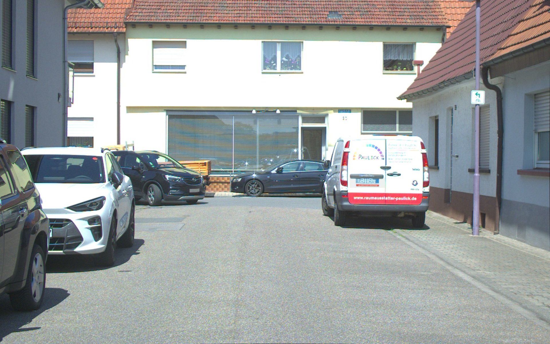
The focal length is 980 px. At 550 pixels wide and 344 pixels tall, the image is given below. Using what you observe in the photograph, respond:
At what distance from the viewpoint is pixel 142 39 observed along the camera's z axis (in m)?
38.1

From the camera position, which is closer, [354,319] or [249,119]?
[354,319]

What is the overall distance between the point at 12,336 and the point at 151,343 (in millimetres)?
1287

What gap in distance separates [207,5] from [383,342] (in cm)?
3252

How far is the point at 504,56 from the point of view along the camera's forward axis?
18.3 metres

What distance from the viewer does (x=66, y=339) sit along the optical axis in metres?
8.05

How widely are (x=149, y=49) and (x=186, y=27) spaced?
1.66 meters

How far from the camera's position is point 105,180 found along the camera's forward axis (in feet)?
48.2

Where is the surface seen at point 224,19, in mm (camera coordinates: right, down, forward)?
(-1898, -5780, 38215)

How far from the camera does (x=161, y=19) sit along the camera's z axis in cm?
3809

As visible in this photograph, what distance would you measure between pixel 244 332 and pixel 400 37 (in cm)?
3112

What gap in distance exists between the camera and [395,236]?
60.0ft

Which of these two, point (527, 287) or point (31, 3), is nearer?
point (527, 287)

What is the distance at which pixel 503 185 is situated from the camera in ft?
62.5

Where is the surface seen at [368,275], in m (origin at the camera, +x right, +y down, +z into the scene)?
(1.21, 1.33, 12.40)

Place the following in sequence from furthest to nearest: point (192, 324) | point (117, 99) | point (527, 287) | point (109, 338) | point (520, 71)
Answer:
point (117, 99) > point (520, 71) > point (527, 287) > point (192, 324) > point (109, 338)

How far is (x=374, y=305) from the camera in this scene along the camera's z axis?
995cm

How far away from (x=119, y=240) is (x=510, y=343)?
6.27 metres

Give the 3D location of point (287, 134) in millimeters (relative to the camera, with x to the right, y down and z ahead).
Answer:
(610, -1473, 42381)

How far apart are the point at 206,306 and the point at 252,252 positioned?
515 cm

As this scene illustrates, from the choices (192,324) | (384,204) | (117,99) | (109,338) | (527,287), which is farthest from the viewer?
(117,99)

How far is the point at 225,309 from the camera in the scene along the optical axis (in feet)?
31.1

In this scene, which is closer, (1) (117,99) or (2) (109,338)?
(2) (109,338)
